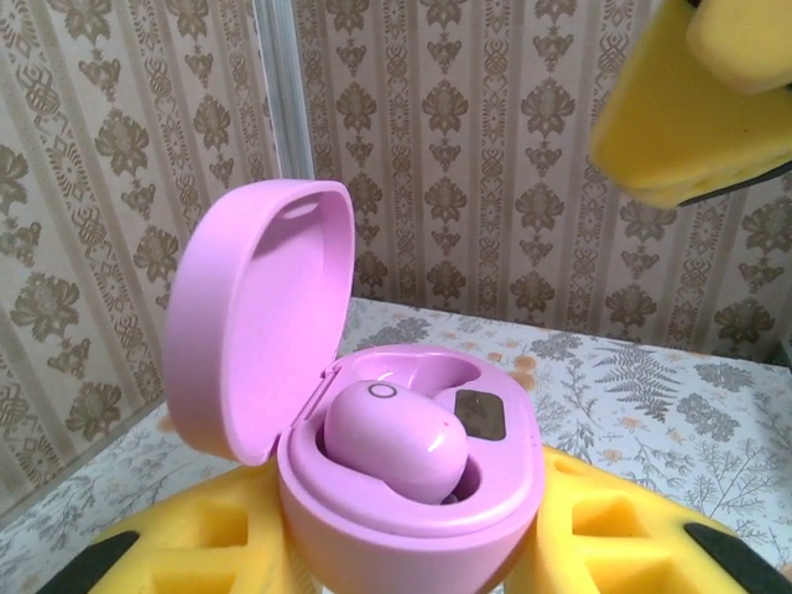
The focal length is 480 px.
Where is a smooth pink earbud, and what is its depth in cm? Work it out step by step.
Position in the image: (386, 432)
Edge pixels: (330, 404), (463, 470)
Size in pixels = √((463 − 330)² + (470 − 404)²) = 148 px
Actual size ≈ 2.3 cm
Depth = focal length × actual size ÷ size in pixels = 480 × 2.3 ÷ 148 = 7.5 cm
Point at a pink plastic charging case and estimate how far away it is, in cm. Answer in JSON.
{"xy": [262, 284], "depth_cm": 8.9}
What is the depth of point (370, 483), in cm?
7.0
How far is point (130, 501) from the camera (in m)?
0.461
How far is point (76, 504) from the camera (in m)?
0.461
